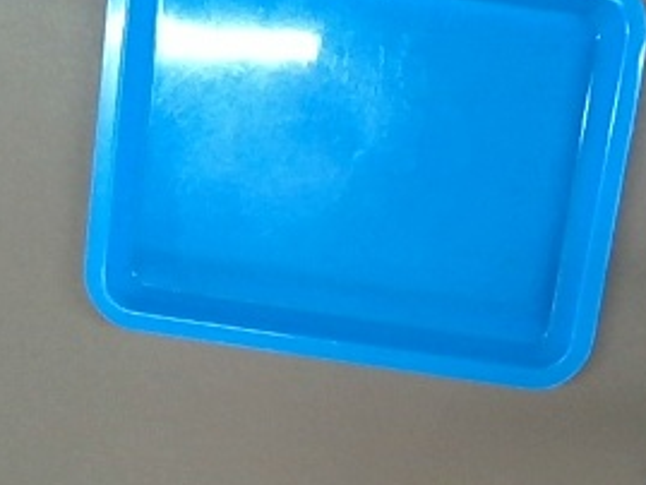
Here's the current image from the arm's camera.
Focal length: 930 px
| the spot at pixel column 198, row 450 z-depth | 25.7 inches. |
| range to the spot at pixel column 385, row 217 | 24.4 inches. |
| the spot at pixel column 289, row 246 to the spot at pixel column 198, row 450 dist | 6.2 inches. |
| the spot at pixel column 200, row 78 z distance from camera | 24.4 inches. |
| the spot at pixel column 289, row 246 depth | 24.7 inches. |
| direct distance the spot at pixel column 519, row 147–the spot at pixel column 200, row 78 | 8.4 inches. |
| Euclidean distance the spot at pixel column 385, row 217 to the spot at pixel column 207, row 18 | 6.8 inches. |
